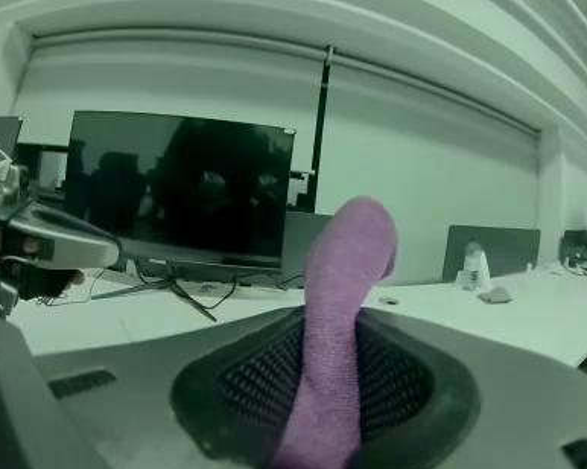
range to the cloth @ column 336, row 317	10.3 centimetres.
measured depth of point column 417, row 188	102.9 centimetres.
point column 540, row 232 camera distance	87.4 centimetres.
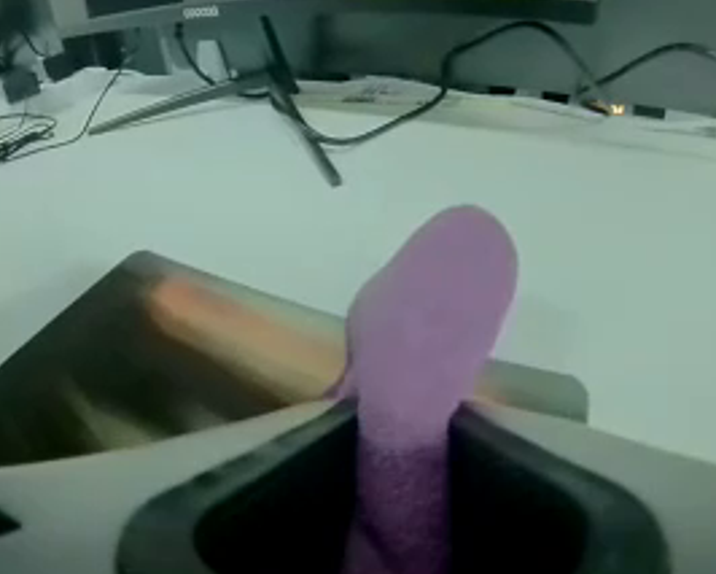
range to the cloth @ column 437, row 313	10.7 centimetres.
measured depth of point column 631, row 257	18.5 centimetres.
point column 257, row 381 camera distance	15.8 centimetres.
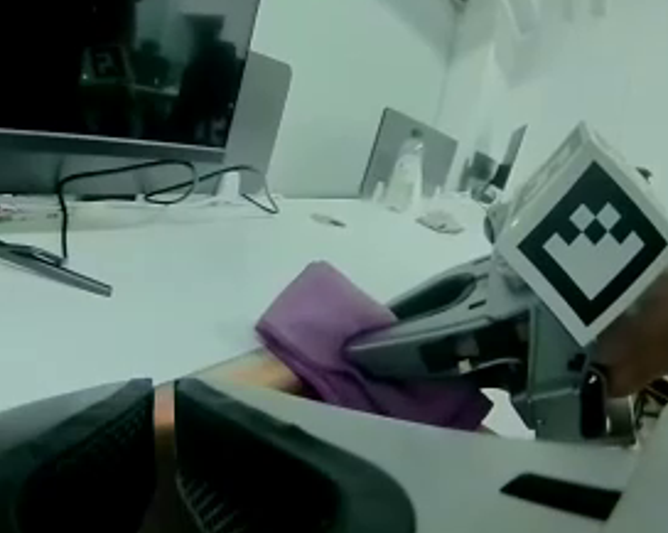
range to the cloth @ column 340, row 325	27.3 centimetres.
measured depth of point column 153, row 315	26.1 centimetres.
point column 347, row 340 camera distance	27.2 centimetres.
